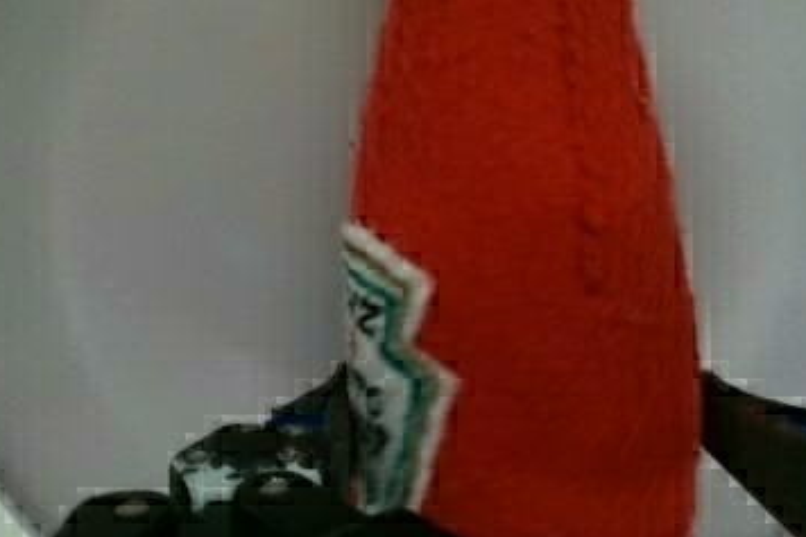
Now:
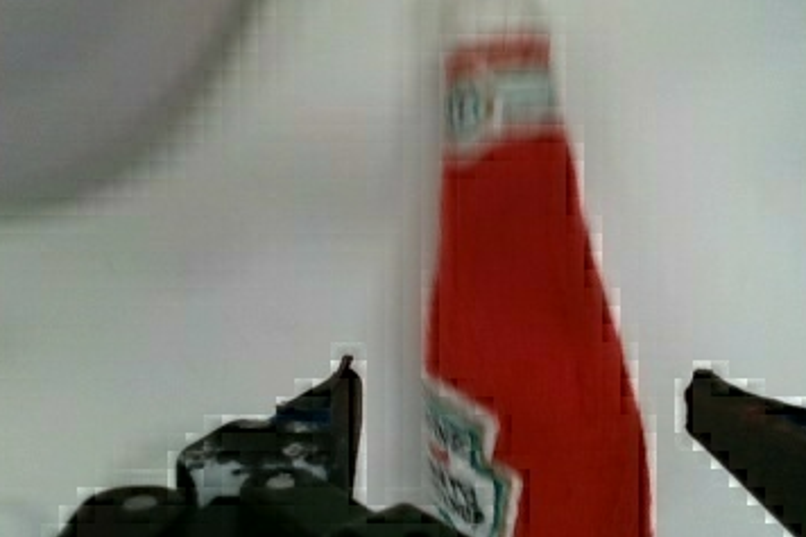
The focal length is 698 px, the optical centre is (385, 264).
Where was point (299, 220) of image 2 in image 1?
out of view
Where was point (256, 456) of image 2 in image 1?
on the gripper
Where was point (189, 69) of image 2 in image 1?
out of view
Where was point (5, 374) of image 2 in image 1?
out of view
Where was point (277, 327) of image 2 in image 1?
out of view
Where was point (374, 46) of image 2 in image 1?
out of view
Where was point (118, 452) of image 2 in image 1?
out of view
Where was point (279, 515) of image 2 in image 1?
on the gripper
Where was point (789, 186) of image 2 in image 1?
out of view
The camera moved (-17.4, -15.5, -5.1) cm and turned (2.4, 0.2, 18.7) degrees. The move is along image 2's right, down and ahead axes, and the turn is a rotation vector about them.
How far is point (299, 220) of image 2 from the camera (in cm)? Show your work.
Same point in image 1: out of view, so can't triangulate
Estimated depth ~ 24.8 cm
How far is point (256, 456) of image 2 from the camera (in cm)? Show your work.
Same point in image 1: it moves with the camera, so can't triangulate
Estimated depth ~ 11.0 cm
